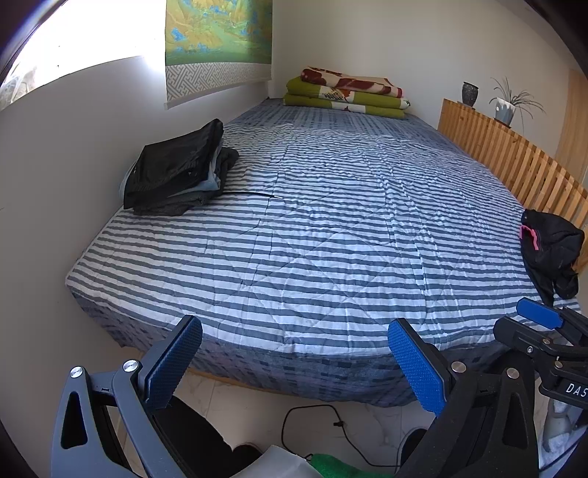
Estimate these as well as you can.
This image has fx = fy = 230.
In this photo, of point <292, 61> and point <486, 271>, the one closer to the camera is point <486, 271>.
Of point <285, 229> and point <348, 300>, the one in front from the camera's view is point <348, 300>.
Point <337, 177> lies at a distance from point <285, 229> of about 214 millimetres.
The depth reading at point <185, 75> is 530 millimetres.
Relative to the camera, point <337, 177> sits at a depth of 471 millimetres.
